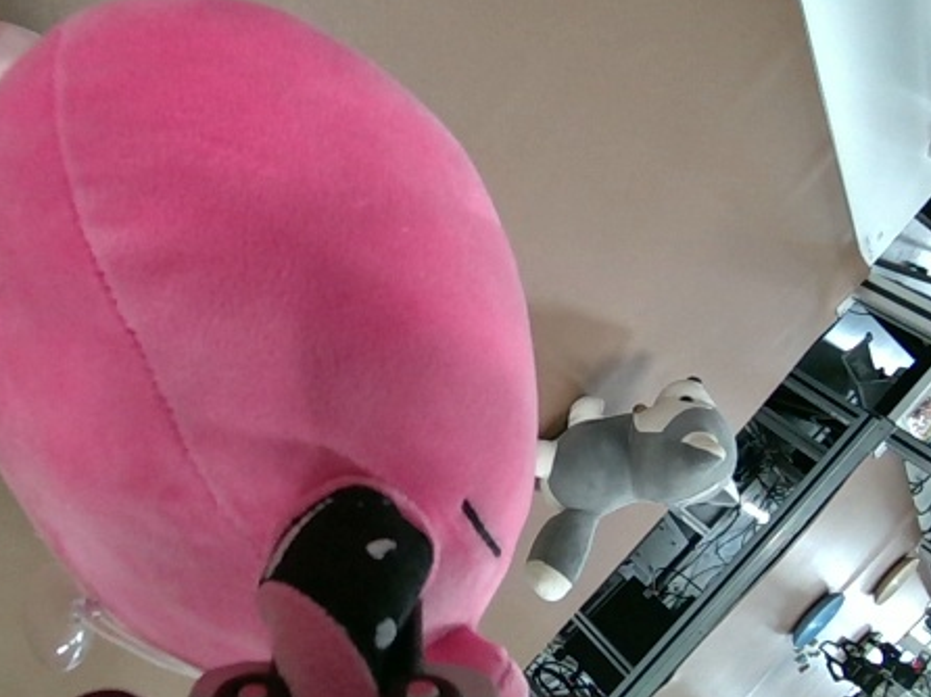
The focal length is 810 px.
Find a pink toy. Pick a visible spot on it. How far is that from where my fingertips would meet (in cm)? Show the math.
Where the fingertips would meet: at (356, 663), depth ≈ 16.4 cm
Pink toy: at (236, 291), depth ≈ 14.8 cm
Ahead = object depth - fingertip depth = 14.8 - 16.4 = -1.6 cm
Right of the fingertips ≈ -2.1 cm
Down from the fingertips ≈ -7.4 cm
Distance = √(ahead² + right² + down²) = √((-1.6)² + (-2.1)² + (-7.4)²) = 7.9 cm
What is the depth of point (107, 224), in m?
0.15
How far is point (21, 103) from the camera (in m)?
0.16
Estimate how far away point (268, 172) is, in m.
0.16
